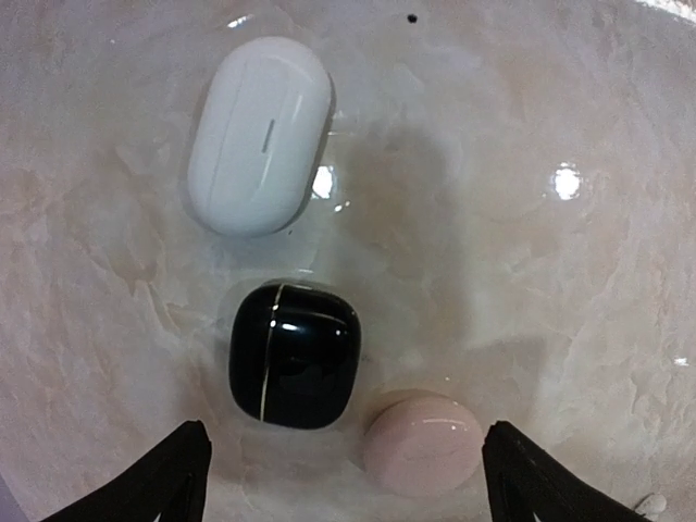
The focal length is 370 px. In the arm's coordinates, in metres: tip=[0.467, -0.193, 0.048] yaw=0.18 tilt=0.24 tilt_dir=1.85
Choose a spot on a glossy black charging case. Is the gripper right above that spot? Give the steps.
Glossy black charging case: at (296, 332)
Spot straight below the gripper: (348, 389)
Gap right in the image ≈ -0.016 m
Gap up in the image ≈ 0.023 m
Image right, in the arm's axes = (cos(yaw), sin(yaw)) = (cos(0.18), sin(0.18)) = (0.984, 0.179)
Image up, in the arm's axes = (-sin(yaw), cos(yaw)) = (-0.179, 0.984)
Move = gap right · image right + gap up · image up = -0.016 · (0.984, 0.179) + 0.023 · (-0.179, 0.984) = (-0.020, 0.020) m
Target = tip + move = (0.467, -0.193) + (-0.020, 0.020) = (0.447, -0.173) m
Length of the move = √((-0.020)² + 0.020²) = 0.028 m
Lined up (within 0.02 m)? 0.028 ≥ 0.02, so no
